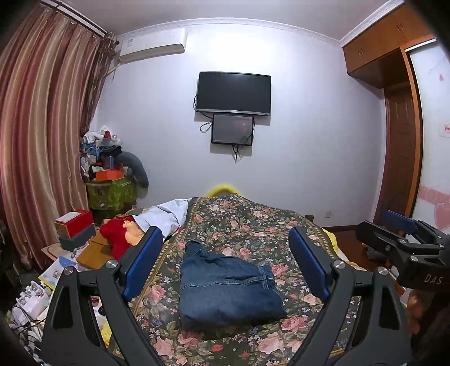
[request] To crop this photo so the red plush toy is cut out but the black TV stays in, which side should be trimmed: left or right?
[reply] left
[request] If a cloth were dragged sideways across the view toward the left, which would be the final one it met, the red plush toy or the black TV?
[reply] the red plush toy
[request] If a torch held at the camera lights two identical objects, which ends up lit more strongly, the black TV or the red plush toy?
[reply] the red plush toy
